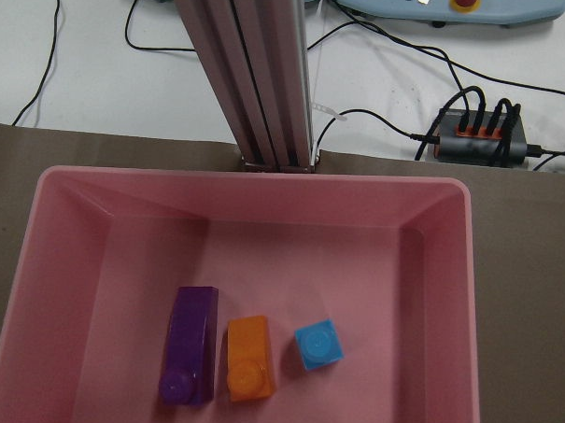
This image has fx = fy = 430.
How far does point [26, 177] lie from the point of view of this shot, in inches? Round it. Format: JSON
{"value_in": 18}

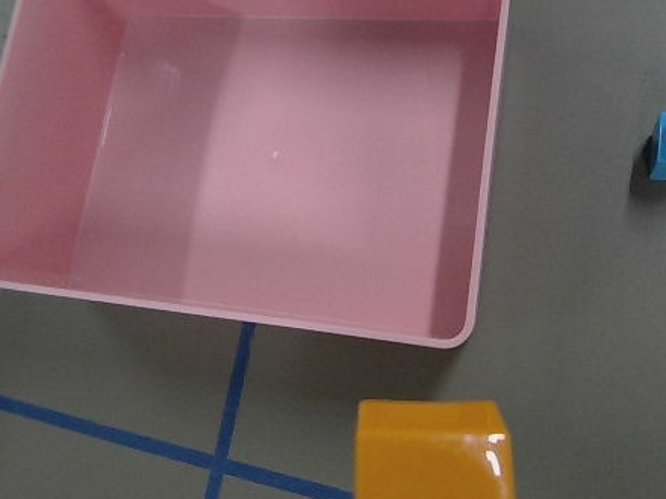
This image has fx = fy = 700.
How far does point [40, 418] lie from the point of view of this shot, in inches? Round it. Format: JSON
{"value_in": 21}

